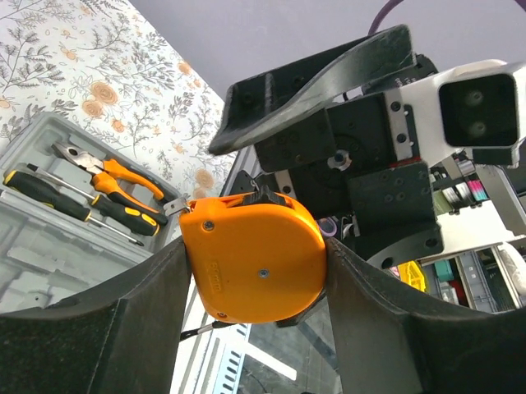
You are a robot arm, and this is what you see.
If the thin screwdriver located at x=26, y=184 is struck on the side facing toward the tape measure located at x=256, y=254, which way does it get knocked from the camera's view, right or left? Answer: Left.
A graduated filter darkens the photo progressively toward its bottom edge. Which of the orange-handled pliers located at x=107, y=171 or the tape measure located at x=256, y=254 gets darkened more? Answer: The tape measure.
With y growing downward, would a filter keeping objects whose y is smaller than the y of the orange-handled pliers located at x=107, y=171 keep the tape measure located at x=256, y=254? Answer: No.
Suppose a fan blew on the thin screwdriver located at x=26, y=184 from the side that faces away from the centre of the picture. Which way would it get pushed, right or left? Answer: Right.
